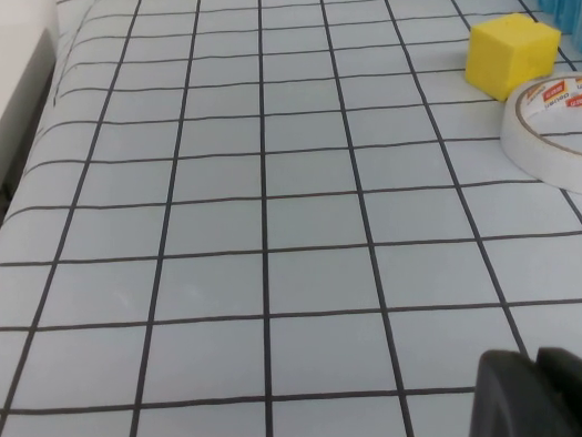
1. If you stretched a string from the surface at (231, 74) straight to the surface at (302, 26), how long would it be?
About 90 millimeters.
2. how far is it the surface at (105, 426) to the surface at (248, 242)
About 112 millimeters.
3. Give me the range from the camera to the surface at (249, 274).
About 306 millimeters.
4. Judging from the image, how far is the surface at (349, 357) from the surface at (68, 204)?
About 175 millimeters.
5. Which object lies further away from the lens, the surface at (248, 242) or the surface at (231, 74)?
The surface at (231, 74).
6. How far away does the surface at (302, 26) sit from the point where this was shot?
About 519 millimeters.
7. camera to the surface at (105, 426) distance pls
About 246 millimeters.
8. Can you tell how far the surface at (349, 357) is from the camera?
About 267 millimeters.
